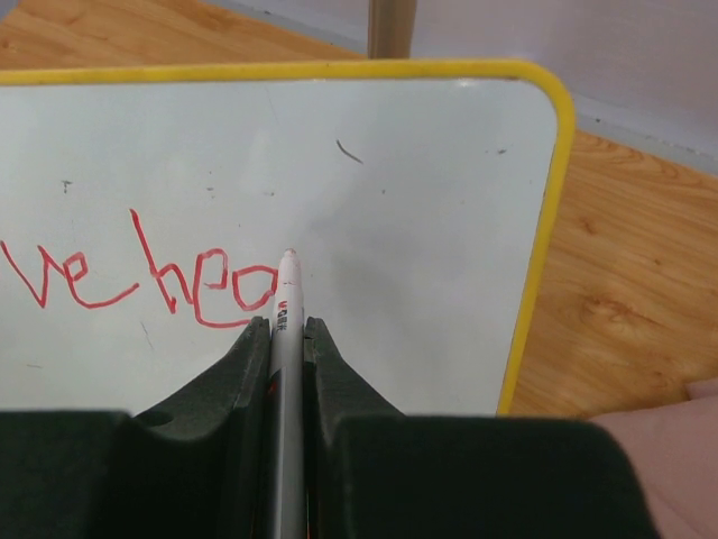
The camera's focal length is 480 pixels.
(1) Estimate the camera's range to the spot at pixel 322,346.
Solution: 11.7 centimetres
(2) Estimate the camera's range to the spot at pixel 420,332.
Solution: 23.0 centimetres
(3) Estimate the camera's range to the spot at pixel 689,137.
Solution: 44.7 centimetres
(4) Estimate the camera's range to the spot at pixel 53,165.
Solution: 20.4 centimetres
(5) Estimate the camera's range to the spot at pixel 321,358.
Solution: 10.7 centimetres
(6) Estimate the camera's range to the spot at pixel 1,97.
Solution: 19.0 centimetres
